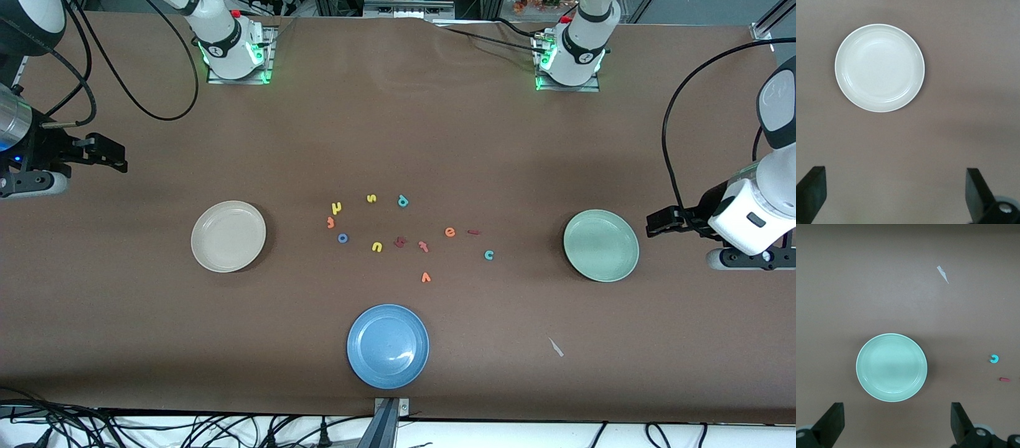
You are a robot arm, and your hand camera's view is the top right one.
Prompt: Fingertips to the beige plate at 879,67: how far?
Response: 15.8 inches in a straight line.

